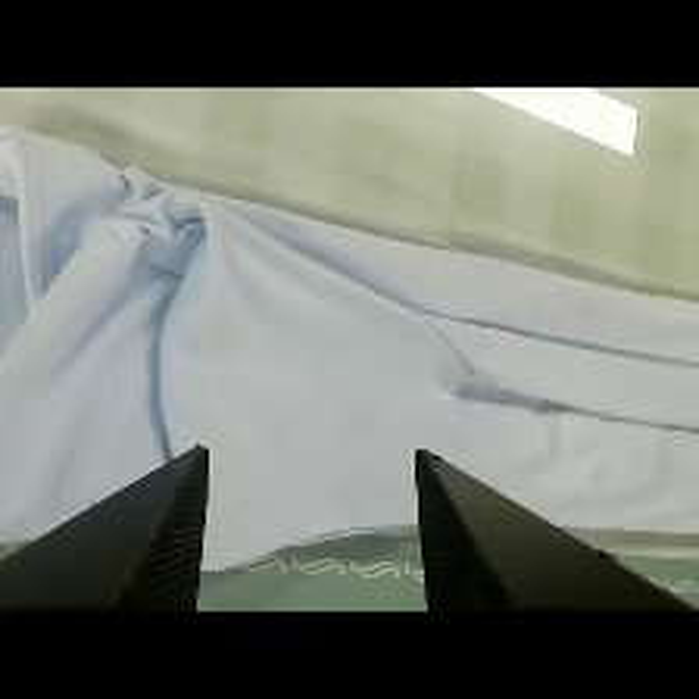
[request] Please verify whether the lens is less than 60cm from pixel (60, 170).
[reply] yes
[request] Work out which of pixel (372, 379) and pixel (54, 117) is closer to the camera.
[reply] Looks like pixel (54, 117).
[request] What distance separates pixel (294, 107) from the camera?
[reply] That's 39.9cm.
[request] Give the 3D distance separating pixel (294, 107) and pixel (198, 397).
[reply] Just about 16.3cm.
